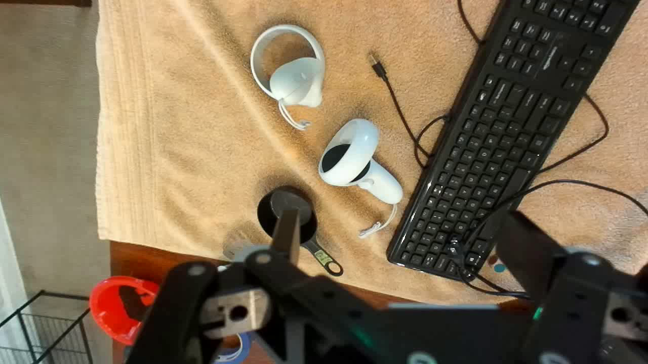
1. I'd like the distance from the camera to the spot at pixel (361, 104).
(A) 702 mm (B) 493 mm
B
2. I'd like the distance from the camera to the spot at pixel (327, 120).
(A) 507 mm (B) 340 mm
A
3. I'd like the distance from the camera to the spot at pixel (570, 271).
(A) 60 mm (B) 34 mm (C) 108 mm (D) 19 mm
C
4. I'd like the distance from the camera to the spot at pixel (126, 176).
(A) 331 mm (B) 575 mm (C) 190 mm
B
